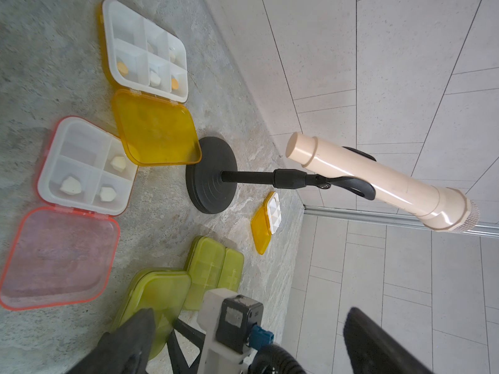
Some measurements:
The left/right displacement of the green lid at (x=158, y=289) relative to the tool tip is 10.0 cm left.
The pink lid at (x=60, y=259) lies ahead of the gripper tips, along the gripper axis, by 6.8 cm.
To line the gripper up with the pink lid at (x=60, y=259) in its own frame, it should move 15.3 cm left and 3.1 cm down.
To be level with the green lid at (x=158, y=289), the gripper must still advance 10.2 cm.
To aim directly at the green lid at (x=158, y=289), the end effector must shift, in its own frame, down.
